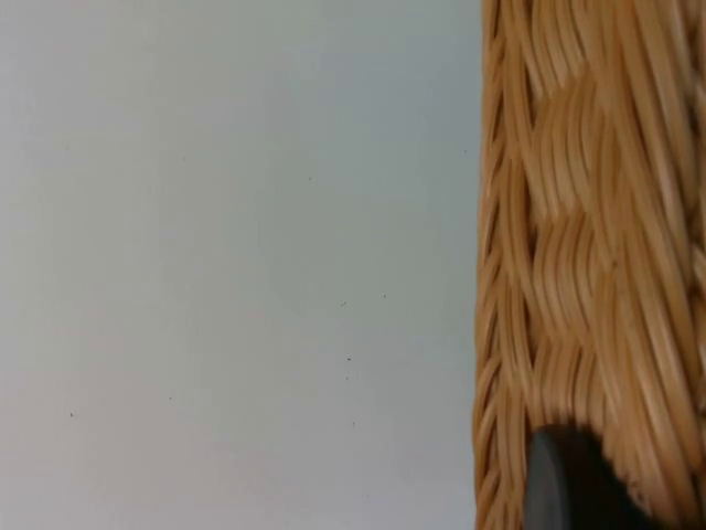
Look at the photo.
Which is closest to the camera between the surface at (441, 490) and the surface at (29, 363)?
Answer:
The surface at (29, 363)
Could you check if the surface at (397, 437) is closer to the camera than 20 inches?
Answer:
Yes
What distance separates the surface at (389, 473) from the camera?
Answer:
Roughly 12 inches
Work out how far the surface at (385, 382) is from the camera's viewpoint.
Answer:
Roughly 12 inches
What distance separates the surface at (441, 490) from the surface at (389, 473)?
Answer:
Roughly 1 inch
